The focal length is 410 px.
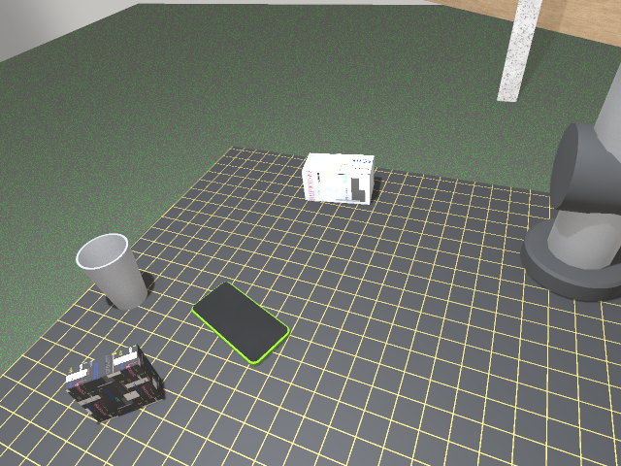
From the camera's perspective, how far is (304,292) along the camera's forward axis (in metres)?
0.629

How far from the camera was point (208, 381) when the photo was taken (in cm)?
53.5

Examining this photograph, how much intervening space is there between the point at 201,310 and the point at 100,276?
0.147m

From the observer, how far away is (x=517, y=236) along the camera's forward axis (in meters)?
0.672

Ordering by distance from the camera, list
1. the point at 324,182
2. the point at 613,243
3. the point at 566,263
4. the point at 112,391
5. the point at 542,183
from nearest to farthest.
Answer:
the point at 112,391
the point at 613,243
the point at 566,263
the point at 324,182
the point at 542,183

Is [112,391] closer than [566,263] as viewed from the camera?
Yes

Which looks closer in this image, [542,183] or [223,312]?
[223,312]

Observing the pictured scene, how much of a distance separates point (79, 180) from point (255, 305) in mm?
2149

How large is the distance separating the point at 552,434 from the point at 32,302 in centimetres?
184.8

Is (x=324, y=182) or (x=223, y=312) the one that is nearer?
(x=223, y=312)

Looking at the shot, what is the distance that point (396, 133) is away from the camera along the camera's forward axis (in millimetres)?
2360

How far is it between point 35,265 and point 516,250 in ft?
6.402

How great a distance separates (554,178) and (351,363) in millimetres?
371

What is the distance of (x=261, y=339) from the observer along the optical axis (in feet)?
1.853

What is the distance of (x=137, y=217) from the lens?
2.008 m

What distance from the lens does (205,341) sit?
581 mm

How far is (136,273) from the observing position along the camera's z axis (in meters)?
0.614

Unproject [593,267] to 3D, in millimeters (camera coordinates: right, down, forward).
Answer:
(389, 47, 562)

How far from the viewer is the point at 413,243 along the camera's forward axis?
684 millimetres

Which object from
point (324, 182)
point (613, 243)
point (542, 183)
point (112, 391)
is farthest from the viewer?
point (542, 183)

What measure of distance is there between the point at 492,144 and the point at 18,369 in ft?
7.289

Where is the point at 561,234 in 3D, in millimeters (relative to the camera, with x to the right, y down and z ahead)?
(347, 2, 566)

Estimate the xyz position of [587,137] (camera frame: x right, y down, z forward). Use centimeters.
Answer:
(32.2, -11.1, 47.4)
